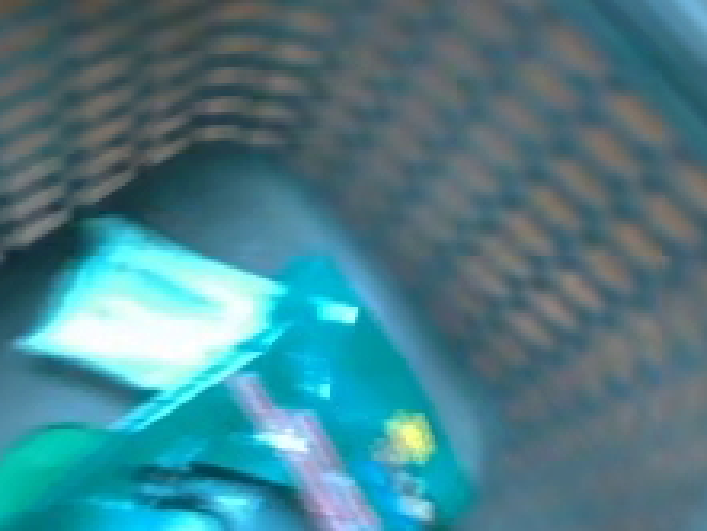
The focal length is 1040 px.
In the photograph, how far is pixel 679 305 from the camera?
38.8cm

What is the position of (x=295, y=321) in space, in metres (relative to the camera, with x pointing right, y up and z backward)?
(-0.023, -0.024, -0.453)

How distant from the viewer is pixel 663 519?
30.6cm

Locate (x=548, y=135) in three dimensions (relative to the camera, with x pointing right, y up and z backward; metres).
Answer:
(0.078, 0.051, -0.404)

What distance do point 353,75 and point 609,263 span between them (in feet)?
0.468

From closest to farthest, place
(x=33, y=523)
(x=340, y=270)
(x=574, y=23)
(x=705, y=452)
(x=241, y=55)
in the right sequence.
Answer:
(x=705, y=452) < (x=574, y=23) < (x=33, y=523) < (x=241, y=55) < (x=340, y=270)

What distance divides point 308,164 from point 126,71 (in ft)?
0.408

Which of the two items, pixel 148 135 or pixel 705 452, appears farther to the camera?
pixel 148 135

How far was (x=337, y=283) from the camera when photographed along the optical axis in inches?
18.37

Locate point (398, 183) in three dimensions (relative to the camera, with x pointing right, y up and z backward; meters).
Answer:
(0.023, 0.039, -0.498)

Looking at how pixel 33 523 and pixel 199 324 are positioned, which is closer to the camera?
pixel 33 523

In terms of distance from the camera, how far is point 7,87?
38.8 centimetres

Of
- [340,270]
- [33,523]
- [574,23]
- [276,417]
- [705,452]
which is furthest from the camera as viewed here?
[340,270]

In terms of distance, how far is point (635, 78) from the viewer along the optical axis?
356 millimetres

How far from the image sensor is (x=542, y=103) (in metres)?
0.396

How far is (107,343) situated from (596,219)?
0.225 metres

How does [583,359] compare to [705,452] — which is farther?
[583,359]

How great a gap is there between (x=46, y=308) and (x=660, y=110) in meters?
0.292

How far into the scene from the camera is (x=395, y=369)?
474 millimetres

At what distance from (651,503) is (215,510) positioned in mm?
176

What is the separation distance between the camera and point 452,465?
1.598 ft

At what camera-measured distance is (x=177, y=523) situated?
0.413 metres

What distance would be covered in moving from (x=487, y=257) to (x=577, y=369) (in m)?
0.066
